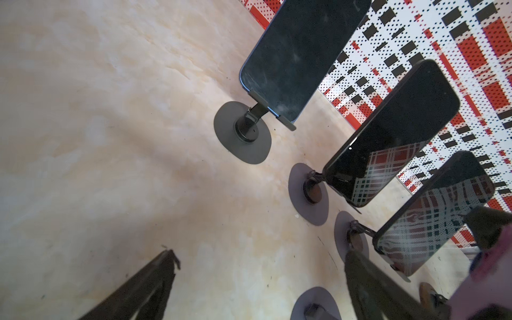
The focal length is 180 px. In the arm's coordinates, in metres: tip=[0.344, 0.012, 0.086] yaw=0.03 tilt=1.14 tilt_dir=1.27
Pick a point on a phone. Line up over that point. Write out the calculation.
Phone: pixel (420, 106)
Spot straight below the gripper: (203, 269)
Error right in the image ~ 0.147 m
Error up in the image ~ 0.130 m
Image right, in the arm's axes = (cos(yaw), sin(yaw)) = (cos(0.03), sin(0.03)) = (1.000, 0.030)
Image up, in the arm's axes = (-sin(yaw), cos(yaw)) = (-0.030, 1.000)
Move = error right * image right + error up * image up = 0.147 * (1.000, 0.030) + 0.130 * (-0.030, 1.000) = (0.143, 0.134) m
Goal = tip + move = (0.344, 0.012) + (0.143, 0.134) = (0.487, 0.146) m
Length of the move = sqrt(0.143**2 + 0.134**2) = 0.196 m
Already lined up (within 0.02 m)? 0.196 >= 0.02, so no
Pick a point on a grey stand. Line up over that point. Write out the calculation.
Grey stand: pixel (313, 212)
Spot straight below the gripper: (203, 269)
Error right in the image ~ 0.148 m
Error up in the image ~ 0.067 m
Image right, in the arm's axes = (cos(yaw), sin(yaw)) = (cos(0.03), sin(0.03)) = (1.000, 0.030)
Image up, in the arm's axes = (-sin(yaw), cos(yaw)) = (-0.030, 1.000)
Move = error right * image right + error up * image up = 0.148 * (1.000, 0.030) + 0.067 * (-0.030, 1.000) = (0.146, 0.071) m
Goal = tip + move = (0.344, 0.012) + (0.146, 0.071) = (0.490, 0.083) m
Length of the move = sqrt(0.146**2 + 0.071**2) = 0.162 m
Already lined up (within 0.02 m)? 0.162 >= 0.02, so no
